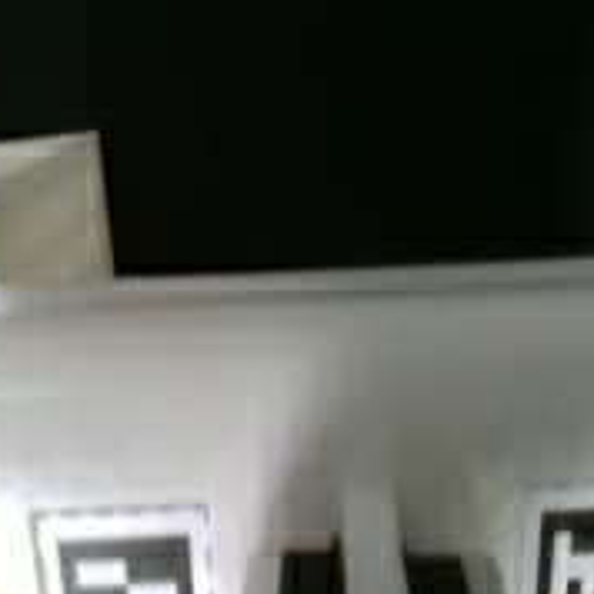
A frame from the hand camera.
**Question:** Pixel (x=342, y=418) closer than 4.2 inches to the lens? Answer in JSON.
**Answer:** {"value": true}

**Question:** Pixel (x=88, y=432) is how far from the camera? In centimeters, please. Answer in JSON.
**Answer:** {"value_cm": 8.3}

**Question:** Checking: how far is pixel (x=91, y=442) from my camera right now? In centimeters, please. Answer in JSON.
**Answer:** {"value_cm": 8.4}

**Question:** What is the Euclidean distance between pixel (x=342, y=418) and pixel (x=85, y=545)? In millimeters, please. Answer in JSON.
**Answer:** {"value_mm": 43}

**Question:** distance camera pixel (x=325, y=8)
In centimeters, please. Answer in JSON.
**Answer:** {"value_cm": 12.0}

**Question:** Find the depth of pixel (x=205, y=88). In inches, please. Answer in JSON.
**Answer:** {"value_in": 4.9}

